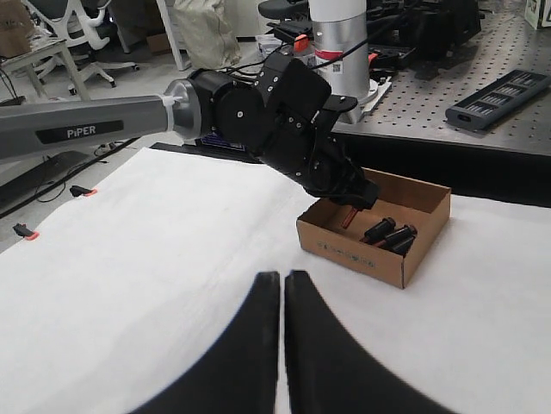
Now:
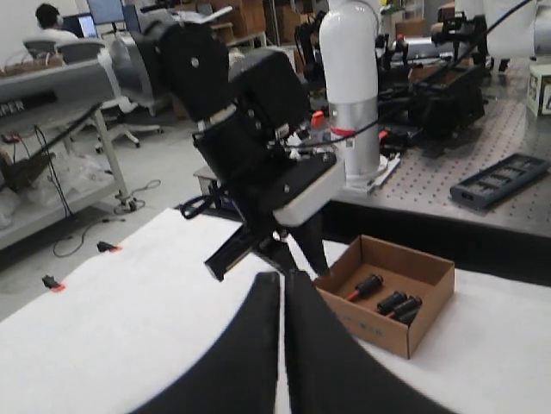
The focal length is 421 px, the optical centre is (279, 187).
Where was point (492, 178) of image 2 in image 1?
[490, 97]
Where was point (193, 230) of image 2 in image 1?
[173, 169]
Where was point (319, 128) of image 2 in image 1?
[303, 52]
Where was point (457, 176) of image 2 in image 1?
[453, 97]
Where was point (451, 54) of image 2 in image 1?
out of view
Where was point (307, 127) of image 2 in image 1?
[290, 52]
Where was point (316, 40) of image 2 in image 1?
out of view
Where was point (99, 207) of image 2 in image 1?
[78, 150]
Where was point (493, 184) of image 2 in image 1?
[492, 103]
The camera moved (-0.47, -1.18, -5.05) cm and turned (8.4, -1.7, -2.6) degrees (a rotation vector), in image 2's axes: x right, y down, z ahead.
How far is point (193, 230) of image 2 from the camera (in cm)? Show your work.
Match in image 1: (173, 169)
Lens distortion: small
Without the rotation = (173, 169) rotated by (-8.4, 1.7, 2.6) degrees = (185, 226)
Parallax in x = 185 − 193 = -8 px, too small to triangulate
Depth by eye ≈ 87.8 cm
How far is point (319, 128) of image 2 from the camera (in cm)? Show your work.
Match in image 1: (303, 52)
Lens distortion: small
Without the rotation = (303, 52) rotated by (-8.4, 1.7, 2.6) degrees = (319, 119)
Parallax in y = 119 − 128 = -9 px, too small to triangulate
Depth by eye ≈ 97.3 cm
